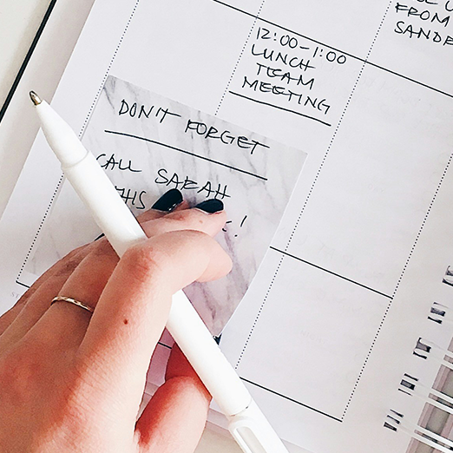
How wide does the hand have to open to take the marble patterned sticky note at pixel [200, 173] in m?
0.072
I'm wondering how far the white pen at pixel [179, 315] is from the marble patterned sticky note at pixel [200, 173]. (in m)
0.055
